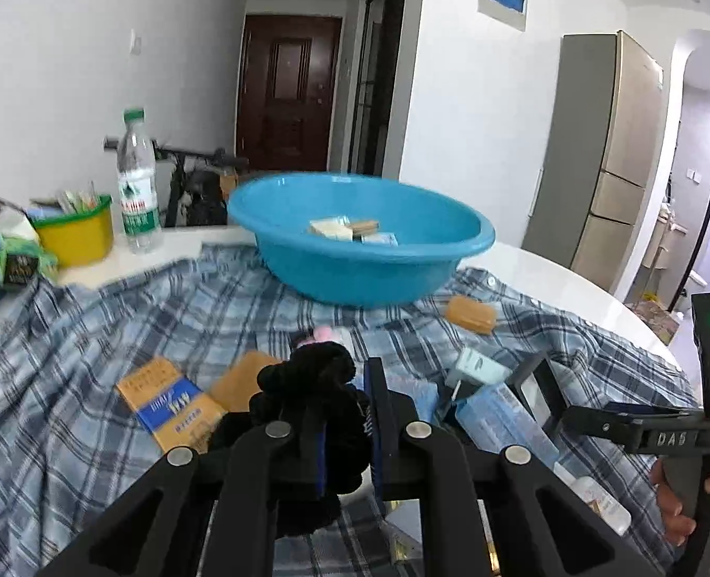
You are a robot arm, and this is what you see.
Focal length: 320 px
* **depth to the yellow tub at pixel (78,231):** 13.4 inches.
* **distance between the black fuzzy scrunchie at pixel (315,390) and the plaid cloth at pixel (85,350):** 10.0 inches.
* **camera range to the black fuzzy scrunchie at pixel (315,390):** 3.8 inches.
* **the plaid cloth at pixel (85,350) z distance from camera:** 8.3 inches.
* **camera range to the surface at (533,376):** 9.7 inches.
